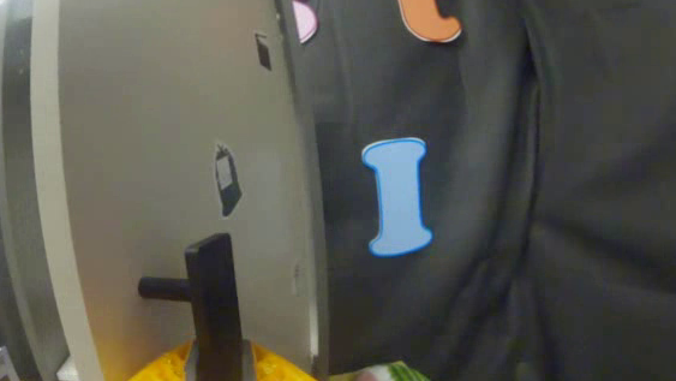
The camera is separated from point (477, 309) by 94.3 centimeters.
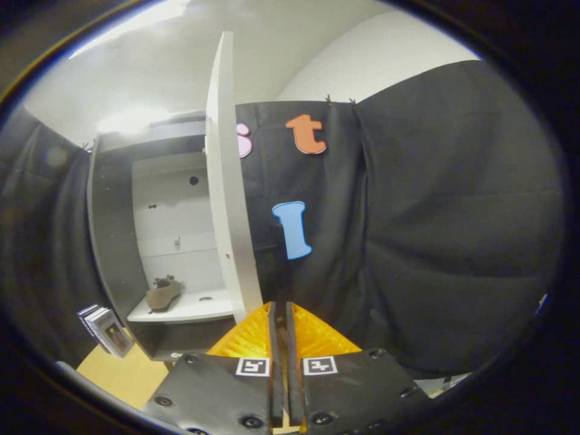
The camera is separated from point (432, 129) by 52.7 centimeters.
